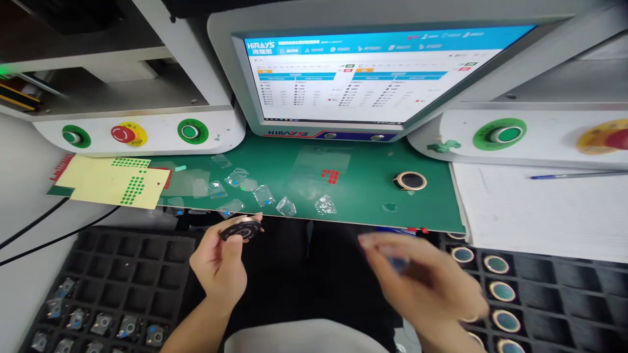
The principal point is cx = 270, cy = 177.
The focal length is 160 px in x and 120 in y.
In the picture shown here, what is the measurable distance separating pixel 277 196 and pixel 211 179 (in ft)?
0.47

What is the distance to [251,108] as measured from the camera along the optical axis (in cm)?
24.1

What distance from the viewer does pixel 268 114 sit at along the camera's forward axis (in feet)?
0.84

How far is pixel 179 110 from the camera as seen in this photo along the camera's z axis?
0.27 meters

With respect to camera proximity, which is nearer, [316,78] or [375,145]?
[316,78]

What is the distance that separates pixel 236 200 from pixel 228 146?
0.473 feet

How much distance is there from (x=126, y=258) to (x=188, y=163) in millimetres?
366

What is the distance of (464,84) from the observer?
0.529 ft

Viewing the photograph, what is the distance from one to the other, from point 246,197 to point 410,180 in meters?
0.29

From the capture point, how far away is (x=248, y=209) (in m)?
0.29

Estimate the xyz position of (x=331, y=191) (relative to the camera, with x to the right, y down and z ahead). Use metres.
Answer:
(0.113, 0.035, 0.290)

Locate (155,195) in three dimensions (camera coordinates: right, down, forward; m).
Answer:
(-0.240, 0.050, 0.327)

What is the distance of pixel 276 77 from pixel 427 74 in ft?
0.51

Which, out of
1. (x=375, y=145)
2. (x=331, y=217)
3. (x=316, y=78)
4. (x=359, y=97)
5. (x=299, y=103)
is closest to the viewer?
(x=316, y=78)

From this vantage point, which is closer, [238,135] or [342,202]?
[342,202]

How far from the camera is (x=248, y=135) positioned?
35.0 cm

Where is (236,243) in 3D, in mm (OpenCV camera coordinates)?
(-35, 89, 159)

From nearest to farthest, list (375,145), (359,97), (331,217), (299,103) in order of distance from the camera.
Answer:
(359,97)
(299,103)
(331,217)
(375,145)

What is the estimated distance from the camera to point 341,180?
0.971 feet

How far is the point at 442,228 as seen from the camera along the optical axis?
0.847 feet

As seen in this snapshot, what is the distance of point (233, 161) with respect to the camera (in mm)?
331

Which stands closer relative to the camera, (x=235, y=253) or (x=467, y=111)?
(x=235, y=253)

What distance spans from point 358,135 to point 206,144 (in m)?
0.28
